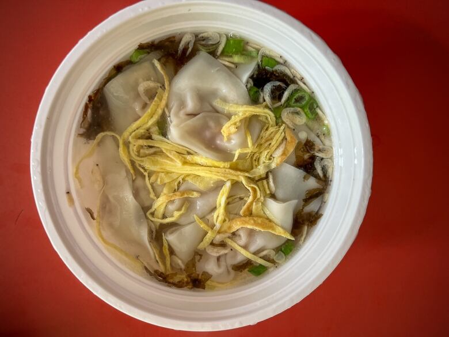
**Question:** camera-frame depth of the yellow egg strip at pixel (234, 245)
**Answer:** Approx. 219 mm

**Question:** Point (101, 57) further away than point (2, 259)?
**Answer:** No

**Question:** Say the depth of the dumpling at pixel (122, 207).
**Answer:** Approx. 219 mm

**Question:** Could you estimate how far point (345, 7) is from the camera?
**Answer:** Approx. 239 mm

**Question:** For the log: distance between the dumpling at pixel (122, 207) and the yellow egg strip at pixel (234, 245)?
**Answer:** Approx. 54 mm

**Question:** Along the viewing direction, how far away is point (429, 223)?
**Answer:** Approx. 247 mm

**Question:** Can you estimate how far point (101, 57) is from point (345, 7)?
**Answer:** Approx. 122 mm

